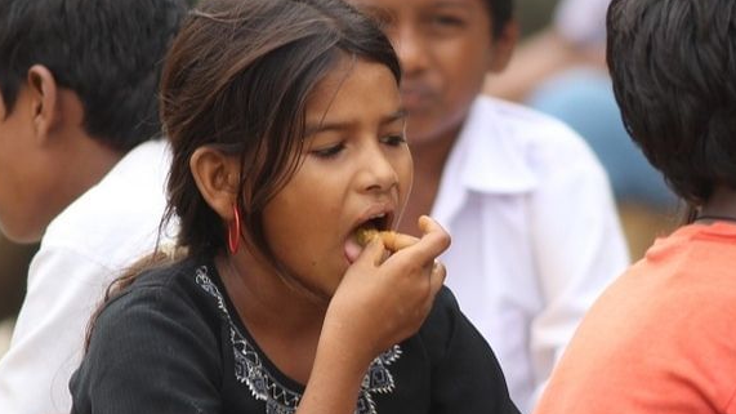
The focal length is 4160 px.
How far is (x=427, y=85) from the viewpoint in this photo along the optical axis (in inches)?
258

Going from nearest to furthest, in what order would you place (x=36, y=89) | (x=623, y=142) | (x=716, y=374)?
(x=716, y=374), (x=36, y=89), (x=623, y=142)

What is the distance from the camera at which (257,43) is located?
15.6ft

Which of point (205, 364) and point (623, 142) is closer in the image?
point (205, 364)

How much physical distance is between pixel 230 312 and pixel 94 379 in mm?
219

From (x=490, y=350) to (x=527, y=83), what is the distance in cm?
537

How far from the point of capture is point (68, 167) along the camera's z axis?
603 cm

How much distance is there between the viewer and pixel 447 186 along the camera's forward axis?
646 cm

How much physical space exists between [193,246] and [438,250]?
0.51 meters

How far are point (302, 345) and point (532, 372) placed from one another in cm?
161

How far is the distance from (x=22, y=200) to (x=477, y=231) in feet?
2.72

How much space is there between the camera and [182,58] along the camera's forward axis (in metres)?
4.92

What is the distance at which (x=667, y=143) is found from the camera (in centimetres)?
451

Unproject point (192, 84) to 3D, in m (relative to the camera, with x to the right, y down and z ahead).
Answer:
(-0.20, -0.14, 4.86)

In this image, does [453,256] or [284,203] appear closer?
[284,203]

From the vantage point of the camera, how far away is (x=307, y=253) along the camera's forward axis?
474 centimetres

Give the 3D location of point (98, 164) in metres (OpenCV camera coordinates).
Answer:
(-0.39, -0.06, 6.07)

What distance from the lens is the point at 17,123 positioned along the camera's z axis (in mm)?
5980

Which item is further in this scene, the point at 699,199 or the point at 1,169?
the point at 1,169

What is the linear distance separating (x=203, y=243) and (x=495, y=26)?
6.67 feet

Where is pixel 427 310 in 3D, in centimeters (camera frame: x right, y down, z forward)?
(7, 11, 457)

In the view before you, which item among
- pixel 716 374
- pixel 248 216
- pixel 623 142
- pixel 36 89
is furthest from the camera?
pixel 623 142

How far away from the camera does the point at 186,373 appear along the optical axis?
4596 mm
